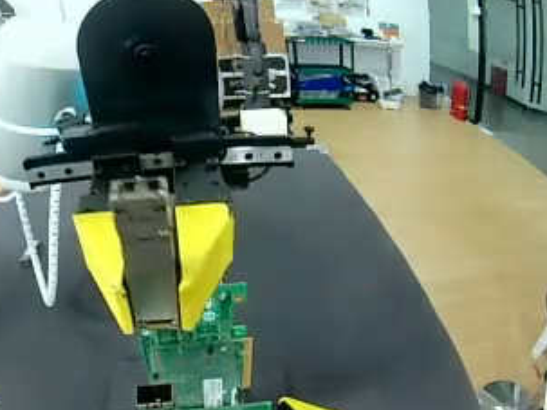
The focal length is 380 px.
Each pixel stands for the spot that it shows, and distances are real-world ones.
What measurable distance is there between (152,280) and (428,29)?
4.917 metres

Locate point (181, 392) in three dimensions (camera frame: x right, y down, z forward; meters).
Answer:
(-0.058, 0.129, 0.234)

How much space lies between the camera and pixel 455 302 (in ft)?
4.870

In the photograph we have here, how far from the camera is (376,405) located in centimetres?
28.7

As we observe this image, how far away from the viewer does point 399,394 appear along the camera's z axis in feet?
0.974

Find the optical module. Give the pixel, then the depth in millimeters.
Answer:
(145,251), 94 millimeters

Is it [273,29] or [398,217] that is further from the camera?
[273,29]

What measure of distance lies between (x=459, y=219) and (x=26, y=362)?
2.221 metres

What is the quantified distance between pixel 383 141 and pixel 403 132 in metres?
0.391

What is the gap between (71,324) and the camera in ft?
1.140

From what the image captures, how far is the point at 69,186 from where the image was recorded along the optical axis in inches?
25.10

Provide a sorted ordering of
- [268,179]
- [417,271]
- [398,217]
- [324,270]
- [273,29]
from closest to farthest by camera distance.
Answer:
[324,270] < [268,179] < [417,271] < [398,217] < [273,29]

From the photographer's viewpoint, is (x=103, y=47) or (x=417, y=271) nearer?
(x=103, y=47)

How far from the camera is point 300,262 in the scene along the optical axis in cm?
45.6

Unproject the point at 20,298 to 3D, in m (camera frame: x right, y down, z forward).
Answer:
(-0.301, 0.109, 0.375)

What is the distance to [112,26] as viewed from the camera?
0.511 ft

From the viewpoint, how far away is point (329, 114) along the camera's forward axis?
142.92 inches

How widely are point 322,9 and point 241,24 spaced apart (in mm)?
1938
